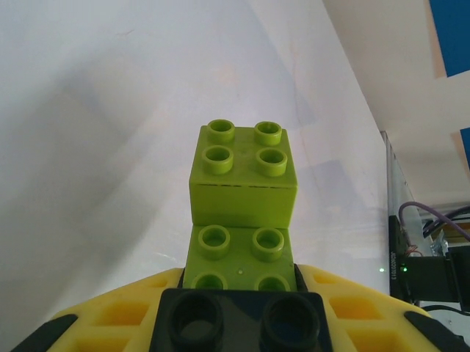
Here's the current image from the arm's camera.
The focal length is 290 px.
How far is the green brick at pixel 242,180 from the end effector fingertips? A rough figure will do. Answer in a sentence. Right now, the green brick at pixel 242,180 is 4 centimetres from the gripper tips.
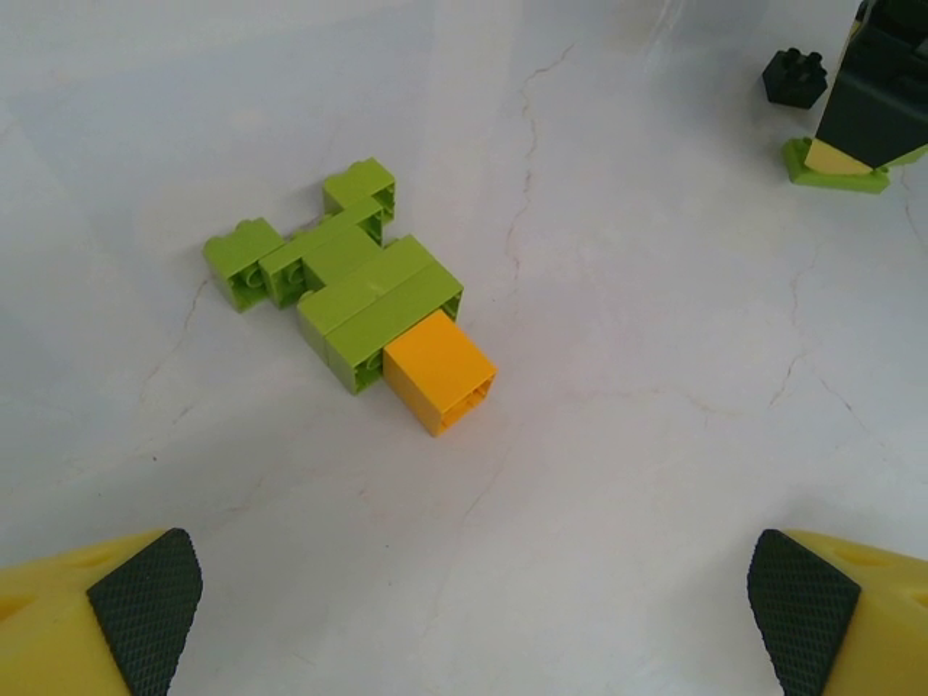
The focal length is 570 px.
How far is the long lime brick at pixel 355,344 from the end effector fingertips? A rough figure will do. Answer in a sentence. Right now, the long lime brick at pixel 355,344 is 16 centimetres from the gripper tips.
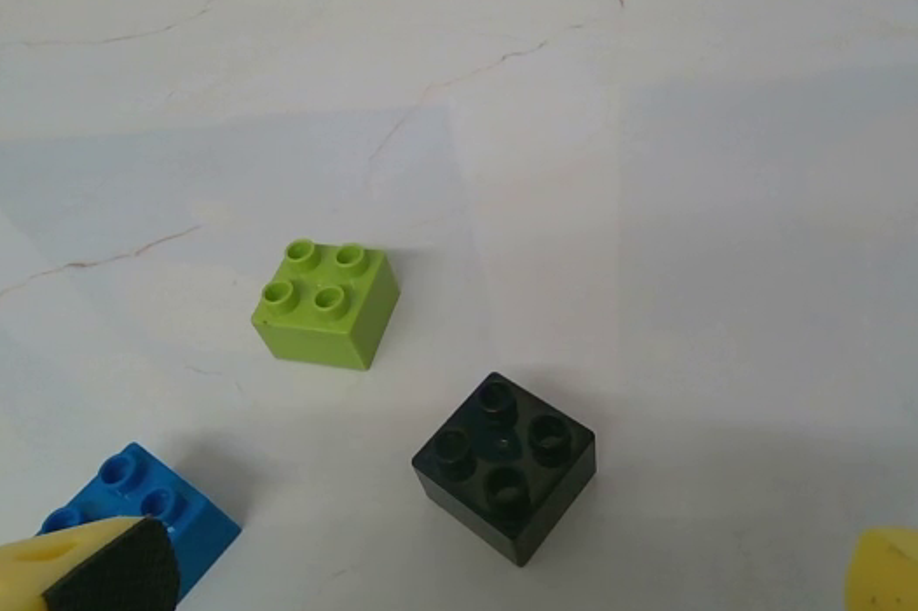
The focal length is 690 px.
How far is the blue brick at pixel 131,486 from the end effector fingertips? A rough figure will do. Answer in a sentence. Right now, the blue brick at pixel 131,486 is 11 centimetres from the gripper tips.
